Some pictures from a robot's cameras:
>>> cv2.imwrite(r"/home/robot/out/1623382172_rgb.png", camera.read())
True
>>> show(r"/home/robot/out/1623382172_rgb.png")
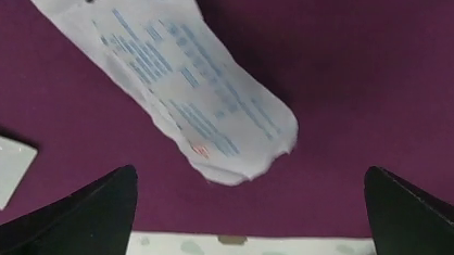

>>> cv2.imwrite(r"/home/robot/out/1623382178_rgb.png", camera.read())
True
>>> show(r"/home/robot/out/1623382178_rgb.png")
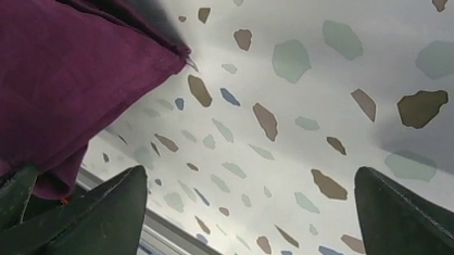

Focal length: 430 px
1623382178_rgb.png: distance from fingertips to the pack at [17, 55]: 5.1 in.
